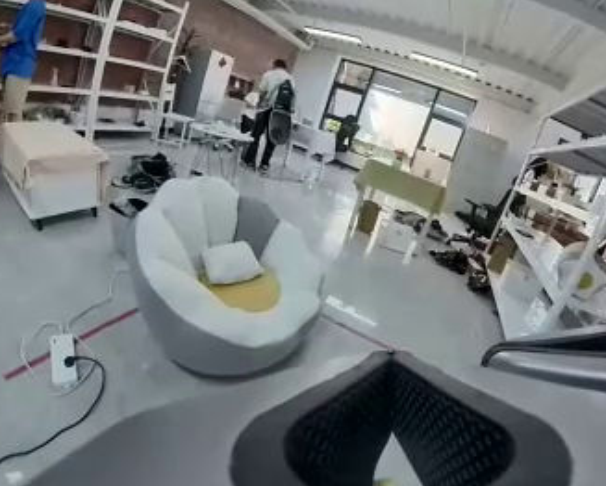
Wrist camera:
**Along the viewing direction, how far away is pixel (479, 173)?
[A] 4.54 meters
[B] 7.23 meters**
A

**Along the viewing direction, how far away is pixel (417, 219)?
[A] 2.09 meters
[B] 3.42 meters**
B

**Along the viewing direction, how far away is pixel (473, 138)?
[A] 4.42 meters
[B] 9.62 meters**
A

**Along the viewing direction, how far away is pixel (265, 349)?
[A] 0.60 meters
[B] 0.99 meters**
B

